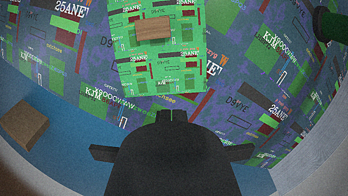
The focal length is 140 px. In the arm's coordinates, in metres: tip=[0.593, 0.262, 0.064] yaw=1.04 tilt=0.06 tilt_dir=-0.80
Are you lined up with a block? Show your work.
Block: at (152, 28)
Going straight down, the gripper lands at: (172, 78)
Error right in the image: about -0.026 m
Error up in the image: about 0.078 m
Image right, in the arm's axes = (cos(yaw), sin(yaw)) = (cos(1.04), sin(1.04)) = (0.506, 0.862)
Image up, in the arm's axes = (-sin(yaw), cos(yaw)) = (-0.862, 0.506)
Move = error right * image right + error up * image up = -0.026 * (0.506, 0.862) + 0.078 * (-0.862, 0.506) = (-0.080, 0.017) m
New position = tip + move = (0.593, 0.262) + (-0.080, 0.017) = (0.513, 0.279) m
Distance to move = sqrt((-0.080)^2 + 0.017^2) = 0.082 m
Lined up (within 0.02 m)? 0.082 >= 0.02, so no
